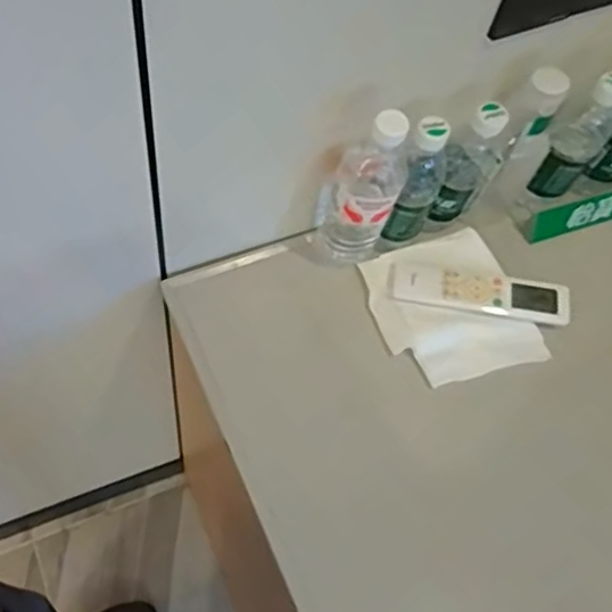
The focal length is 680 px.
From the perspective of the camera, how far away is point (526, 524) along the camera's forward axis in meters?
0.92

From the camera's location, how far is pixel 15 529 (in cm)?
124.8

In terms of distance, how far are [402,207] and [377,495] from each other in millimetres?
441

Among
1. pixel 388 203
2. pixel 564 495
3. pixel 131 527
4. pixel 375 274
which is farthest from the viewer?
pixel 131 527

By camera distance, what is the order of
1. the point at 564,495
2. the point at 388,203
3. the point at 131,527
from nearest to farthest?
the point at 388,203, the point at 564,495, the point at 131,527

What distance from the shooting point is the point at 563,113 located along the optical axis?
83.8cm

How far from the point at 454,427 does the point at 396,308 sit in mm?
291

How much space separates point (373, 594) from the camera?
3.063 ft

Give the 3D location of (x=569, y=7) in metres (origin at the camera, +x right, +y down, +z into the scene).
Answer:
(0.242, -0.282, 0.710)

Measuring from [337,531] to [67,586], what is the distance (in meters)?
0.61

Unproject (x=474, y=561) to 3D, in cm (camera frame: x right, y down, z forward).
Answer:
(20.7, 32.9, 91.2)

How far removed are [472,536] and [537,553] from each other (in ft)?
0.26

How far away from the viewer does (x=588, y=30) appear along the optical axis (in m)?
0.76

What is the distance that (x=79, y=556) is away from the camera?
1283 millimetres

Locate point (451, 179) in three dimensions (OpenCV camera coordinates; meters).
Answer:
(0.152, -0.137, 0.793)

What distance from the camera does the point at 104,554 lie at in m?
1.29

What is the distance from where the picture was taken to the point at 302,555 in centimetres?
98.0

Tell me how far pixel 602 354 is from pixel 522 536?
26.9 cm

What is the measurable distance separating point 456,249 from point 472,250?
1.7cm

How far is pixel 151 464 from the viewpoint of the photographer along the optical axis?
1.29 metres

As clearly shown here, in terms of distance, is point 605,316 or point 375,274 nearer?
point 375,274

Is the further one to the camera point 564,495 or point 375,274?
point 564,495

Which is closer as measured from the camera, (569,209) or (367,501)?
(569,209)
